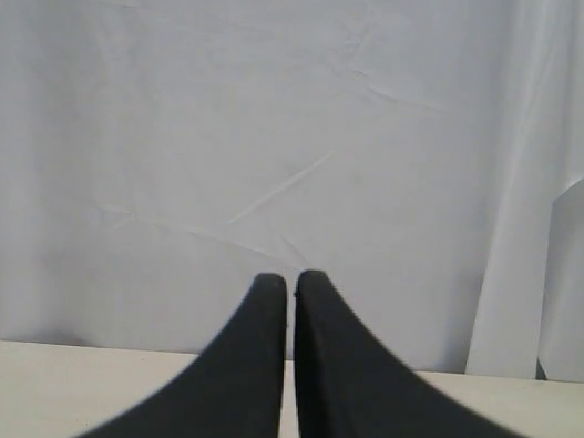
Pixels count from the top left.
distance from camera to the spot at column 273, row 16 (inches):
27
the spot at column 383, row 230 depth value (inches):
30
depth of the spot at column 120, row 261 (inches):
30
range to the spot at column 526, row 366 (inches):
30
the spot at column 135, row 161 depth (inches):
29
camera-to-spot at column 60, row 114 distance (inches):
28
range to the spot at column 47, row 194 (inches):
29
